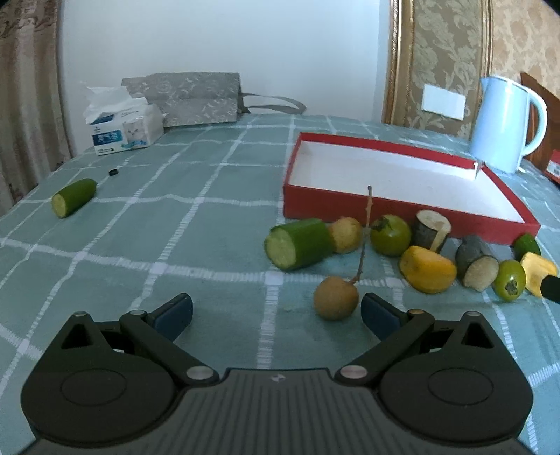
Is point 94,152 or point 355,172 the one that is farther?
point 94,152

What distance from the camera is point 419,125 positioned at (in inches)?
27.94

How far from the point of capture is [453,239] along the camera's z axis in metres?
0.23

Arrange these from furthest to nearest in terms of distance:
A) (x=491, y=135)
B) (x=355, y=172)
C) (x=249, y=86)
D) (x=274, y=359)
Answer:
1. (x=249, y=86)
2. (x=491, y=135)
3. (x=355, y=172)
4. (x=274, y=359)

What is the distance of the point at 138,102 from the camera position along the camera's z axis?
40.6 centimetres

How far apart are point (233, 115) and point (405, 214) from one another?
0.45 m

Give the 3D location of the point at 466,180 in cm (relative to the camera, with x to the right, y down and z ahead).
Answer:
(31.3, -8.7, 34.5)

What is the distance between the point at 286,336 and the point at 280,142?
371 millimetres

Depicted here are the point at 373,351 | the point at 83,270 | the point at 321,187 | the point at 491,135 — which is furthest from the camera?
the point at 491,135

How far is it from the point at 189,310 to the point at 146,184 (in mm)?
234

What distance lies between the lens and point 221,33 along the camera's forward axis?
2.129 feet

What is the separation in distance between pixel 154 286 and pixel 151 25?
940mm

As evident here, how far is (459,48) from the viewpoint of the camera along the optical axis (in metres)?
0.53

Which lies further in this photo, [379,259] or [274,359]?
[379,259]

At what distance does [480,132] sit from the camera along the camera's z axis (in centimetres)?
47.5

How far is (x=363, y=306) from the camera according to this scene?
138mm

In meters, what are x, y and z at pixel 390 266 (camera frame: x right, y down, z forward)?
(0.090, 0.026, 0.195)

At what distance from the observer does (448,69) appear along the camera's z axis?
1.918ft

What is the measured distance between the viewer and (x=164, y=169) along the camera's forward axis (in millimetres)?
344

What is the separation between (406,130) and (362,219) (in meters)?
0.54

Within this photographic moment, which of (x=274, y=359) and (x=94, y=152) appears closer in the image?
(x=274, y=359)

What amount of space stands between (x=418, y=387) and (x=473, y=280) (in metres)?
0.17

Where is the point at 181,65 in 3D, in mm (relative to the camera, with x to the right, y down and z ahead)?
(-324, -568, 708)
